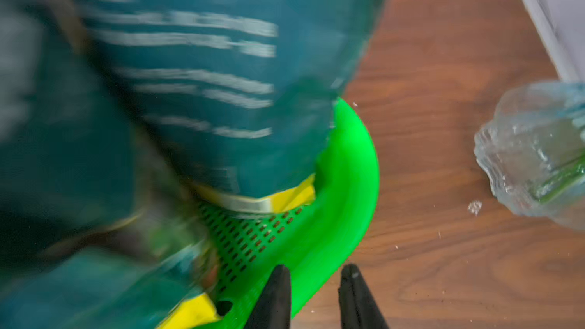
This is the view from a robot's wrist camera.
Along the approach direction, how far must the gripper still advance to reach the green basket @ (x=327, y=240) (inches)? approx. 2.4 inches
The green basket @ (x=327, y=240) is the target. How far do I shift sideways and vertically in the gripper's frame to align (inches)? right: 0.3 inches; down: 1.9 inches
